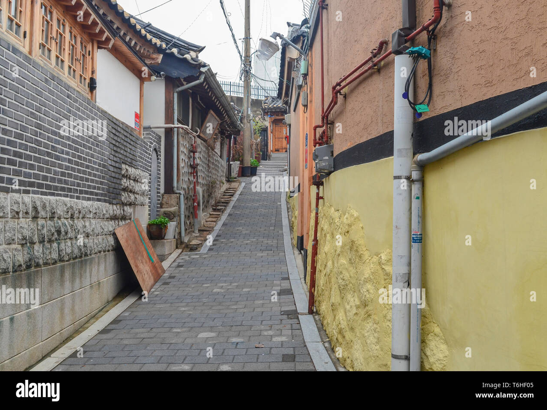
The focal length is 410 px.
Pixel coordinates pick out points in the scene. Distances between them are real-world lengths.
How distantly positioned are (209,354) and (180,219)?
292 inches

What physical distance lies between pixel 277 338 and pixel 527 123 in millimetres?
4605

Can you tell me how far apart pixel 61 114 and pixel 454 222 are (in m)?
5.27

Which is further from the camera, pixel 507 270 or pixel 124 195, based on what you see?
pixel 124 195

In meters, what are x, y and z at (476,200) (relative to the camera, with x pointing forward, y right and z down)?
(2.42, 1.20, -0.03)

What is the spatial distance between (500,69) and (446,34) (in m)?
0.67

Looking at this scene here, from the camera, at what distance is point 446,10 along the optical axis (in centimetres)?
280

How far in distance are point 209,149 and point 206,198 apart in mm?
2257

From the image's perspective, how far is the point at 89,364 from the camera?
5.07 m

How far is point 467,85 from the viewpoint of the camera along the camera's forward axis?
256 cm

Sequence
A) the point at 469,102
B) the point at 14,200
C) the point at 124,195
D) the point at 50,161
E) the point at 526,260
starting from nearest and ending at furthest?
the point at 526,260, the point at 469,102, the point at 14,200, the point at 50,161, the point at 124,195

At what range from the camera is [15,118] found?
4.59 meters

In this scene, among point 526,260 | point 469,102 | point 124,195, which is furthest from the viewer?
point 124,195

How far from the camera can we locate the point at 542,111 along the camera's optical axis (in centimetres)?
195

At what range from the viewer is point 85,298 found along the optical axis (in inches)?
252

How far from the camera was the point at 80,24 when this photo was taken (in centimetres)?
651

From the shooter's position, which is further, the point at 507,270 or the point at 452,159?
the point at 452,159

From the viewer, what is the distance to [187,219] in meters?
13.0

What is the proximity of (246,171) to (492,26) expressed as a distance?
23706 mm

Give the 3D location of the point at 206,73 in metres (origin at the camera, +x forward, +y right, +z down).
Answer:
(12.60, -2.05, -4.07)

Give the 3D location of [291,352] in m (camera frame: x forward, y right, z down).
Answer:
(5.32, 0.24, 1.92)

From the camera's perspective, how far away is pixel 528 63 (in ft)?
6.79
